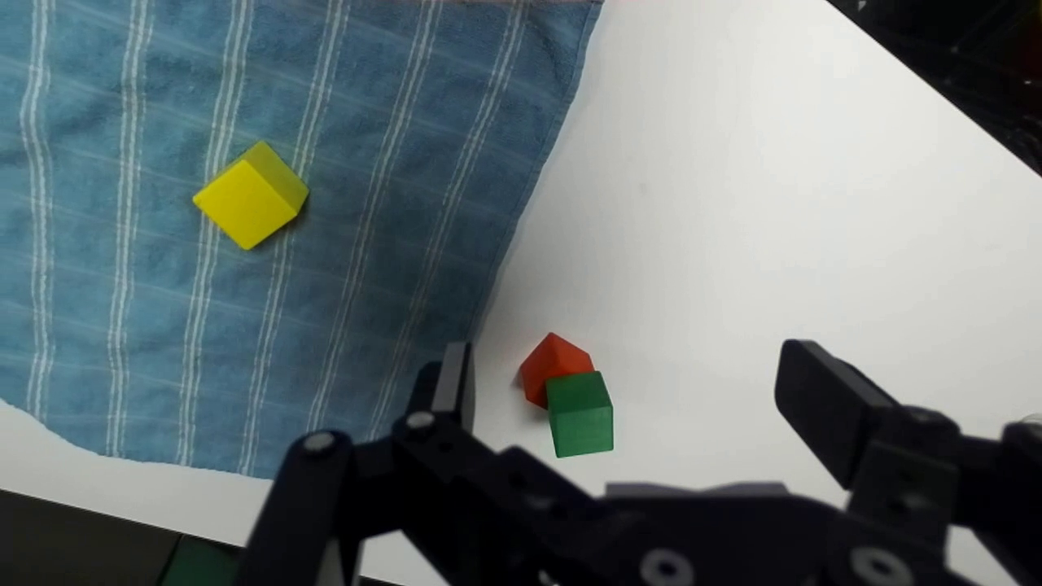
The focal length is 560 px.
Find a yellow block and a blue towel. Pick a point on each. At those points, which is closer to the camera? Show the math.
Yellow block: pixel (251, 200), depth ≈ 38.5 cm
Blue towel: pixel (193, 348), depth ≈ 49.1 cm
Compare the depths: 38.5 < 49.1
Closer to the camera: yellow block
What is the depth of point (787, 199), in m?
0.48
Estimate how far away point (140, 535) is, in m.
1.05
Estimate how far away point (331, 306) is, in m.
0.48
